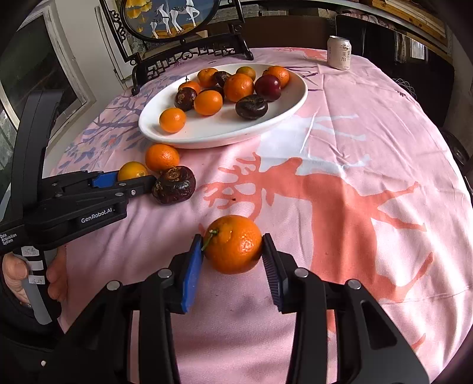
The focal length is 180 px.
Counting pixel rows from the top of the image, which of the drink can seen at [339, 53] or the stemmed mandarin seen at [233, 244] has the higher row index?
the stemmed mandarin

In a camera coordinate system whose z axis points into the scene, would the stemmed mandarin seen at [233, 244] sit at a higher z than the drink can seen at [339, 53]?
no

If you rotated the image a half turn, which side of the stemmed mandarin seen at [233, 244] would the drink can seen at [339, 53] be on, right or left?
left

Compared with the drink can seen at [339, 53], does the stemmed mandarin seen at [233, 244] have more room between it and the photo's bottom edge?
no

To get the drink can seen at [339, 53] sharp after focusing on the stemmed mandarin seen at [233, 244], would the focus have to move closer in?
no

